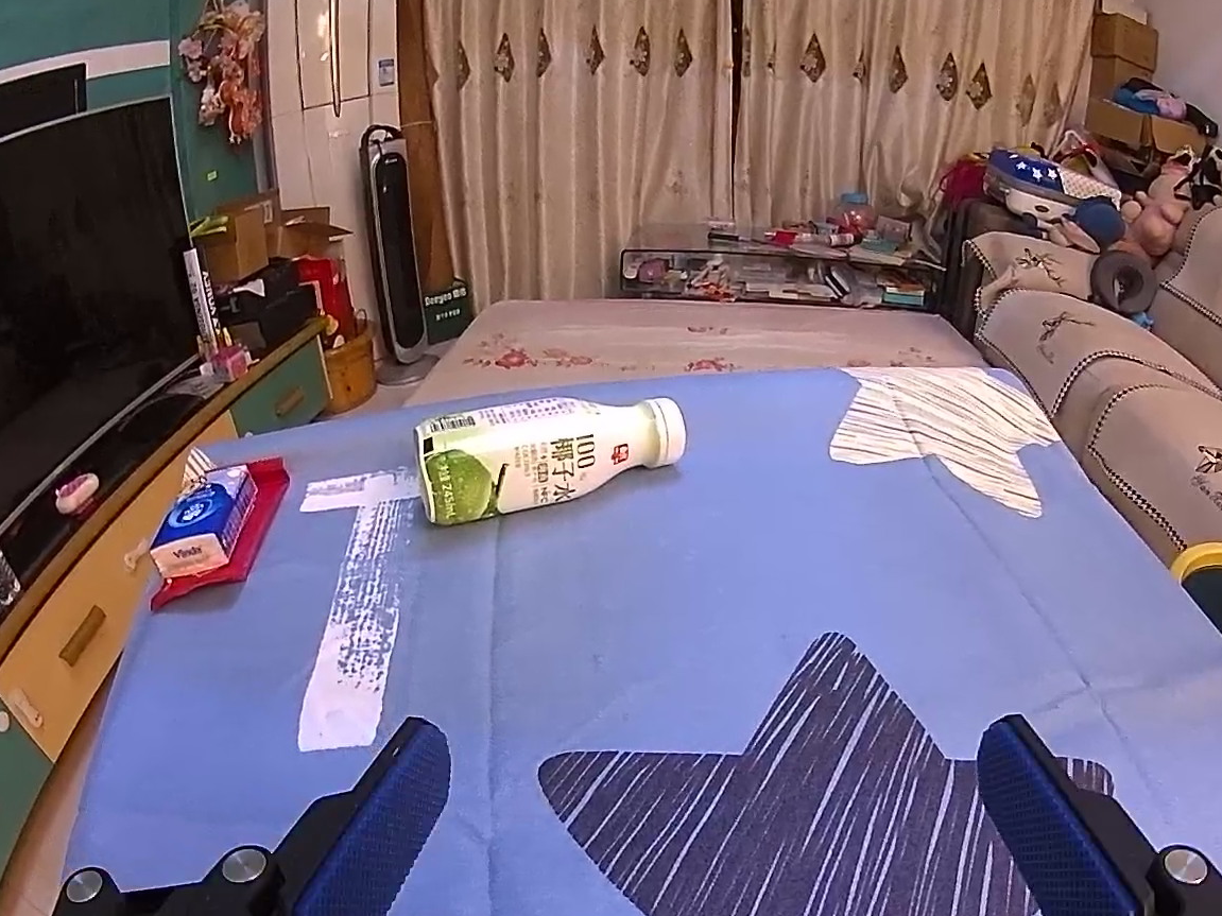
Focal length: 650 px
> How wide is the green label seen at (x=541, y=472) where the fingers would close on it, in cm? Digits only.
6.0
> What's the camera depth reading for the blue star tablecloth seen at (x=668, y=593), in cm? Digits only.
31.1
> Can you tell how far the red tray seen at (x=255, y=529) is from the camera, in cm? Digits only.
33.1
